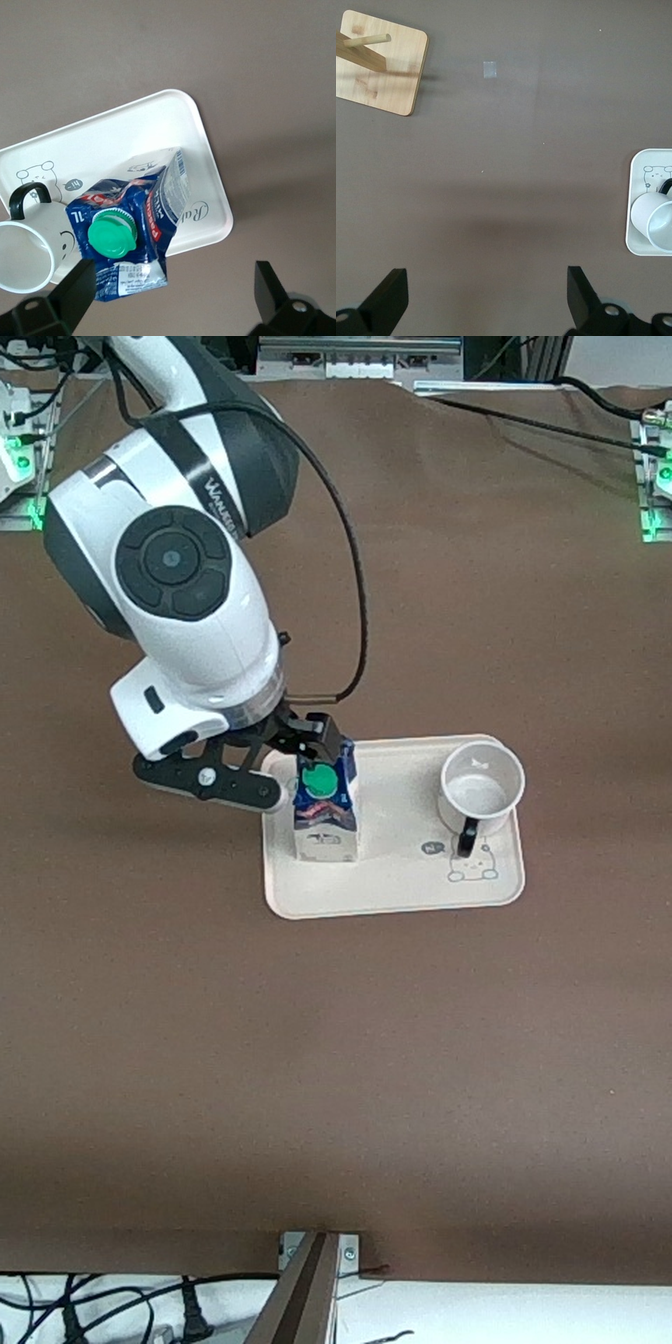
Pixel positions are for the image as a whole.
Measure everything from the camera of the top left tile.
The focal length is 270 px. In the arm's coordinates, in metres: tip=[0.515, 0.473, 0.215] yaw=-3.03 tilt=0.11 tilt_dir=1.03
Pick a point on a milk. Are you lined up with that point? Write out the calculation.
Milk: at (129, 235)
Spot straight below the gripper: (196, 180)
Offset right in the picture ≈ -0.034 m
Offset up in the picture ≈ 0.015 m, after correcting for the viewing angle (in raw pixels, the point is below the landing spot)
Picture right, in the arm's axes = (cos(yaw), sin(yaw)) = (cos(-3.03), sin(-3.03)) = (-0.994, -0.111)
Picture up, in the arm's axes = (-sin(yaw), cos(yaw)) = (0.111, -0.994)
Move = offset right × picture right + offset up × picture up = -0.034 × (-0.994, -0.111) + 0.015 × (0.111, -0.994) = (0.035, -0.011) m
Target = tip + move = (0.515, 0.473) + (0.035, -0.011) = (0.550, 0.462) m
Length of the move = √(0.035² + (-0.011)²) = 0.037 m
Lined up (within 0.02 m)? 0.037 ≥ 0.02, so no
